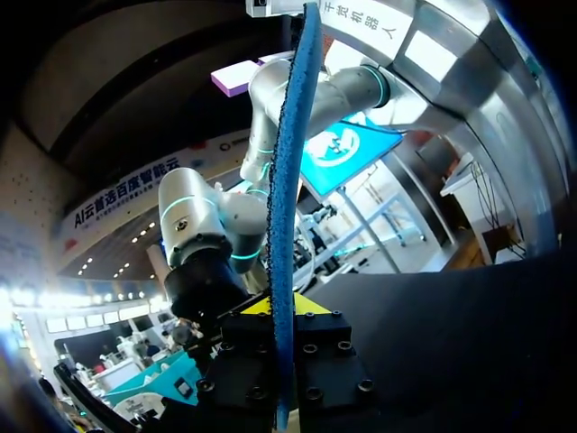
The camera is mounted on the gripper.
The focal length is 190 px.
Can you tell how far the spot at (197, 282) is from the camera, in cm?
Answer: Its depth is about 13.5 cm.
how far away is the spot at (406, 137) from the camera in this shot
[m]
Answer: Around 1.477 m.
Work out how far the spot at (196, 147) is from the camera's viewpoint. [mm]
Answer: Maybe 6136 mm.
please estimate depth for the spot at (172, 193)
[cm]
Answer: The camera is 25.7 cm from the spot at (172, 193).
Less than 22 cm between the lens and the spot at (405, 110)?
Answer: no
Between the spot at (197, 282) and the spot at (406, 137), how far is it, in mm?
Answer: ~2024 mm
